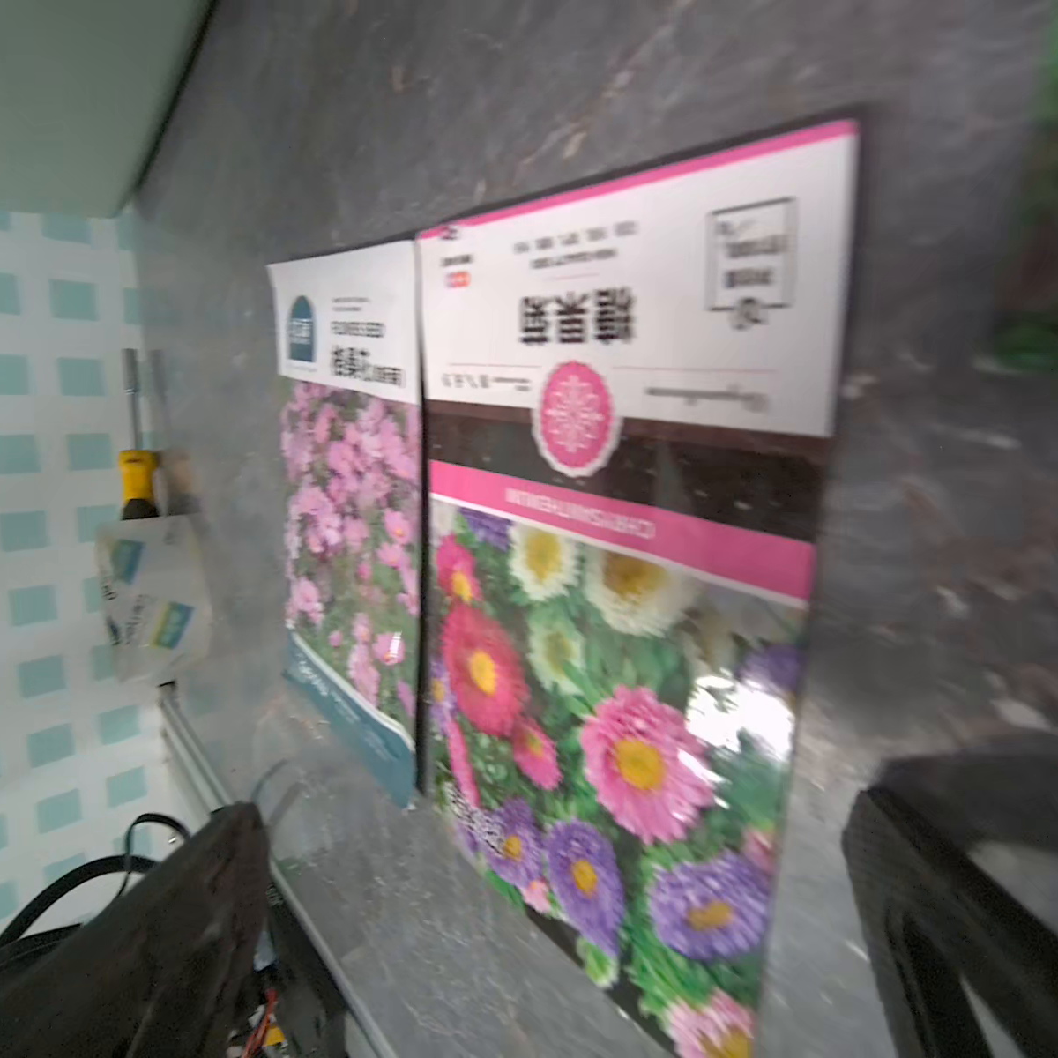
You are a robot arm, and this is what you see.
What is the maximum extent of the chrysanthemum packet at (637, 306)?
17.5 centimetres.
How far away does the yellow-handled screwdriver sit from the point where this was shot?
46.6 centimetres.
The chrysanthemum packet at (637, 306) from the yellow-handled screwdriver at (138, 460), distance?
49.0 centimetres.
